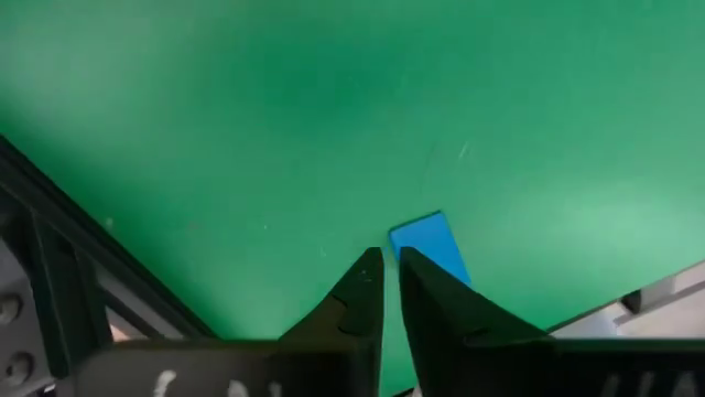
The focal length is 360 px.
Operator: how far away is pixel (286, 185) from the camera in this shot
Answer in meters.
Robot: Its depth is about 0.152m.
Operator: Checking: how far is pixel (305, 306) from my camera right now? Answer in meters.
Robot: Looks like 0.188m.
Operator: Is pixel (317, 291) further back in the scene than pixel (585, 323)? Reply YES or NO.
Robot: NO
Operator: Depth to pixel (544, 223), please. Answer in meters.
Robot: That's 0.194m.
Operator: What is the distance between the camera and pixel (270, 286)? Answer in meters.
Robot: Looks like 0.178m.
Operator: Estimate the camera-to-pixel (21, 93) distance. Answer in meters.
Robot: Depth: 0.116m.
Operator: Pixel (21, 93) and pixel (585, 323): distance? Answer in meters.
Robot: Roughly 0.322m.
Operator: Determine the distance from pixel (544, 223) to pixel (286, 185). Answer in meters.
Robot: 0.141m
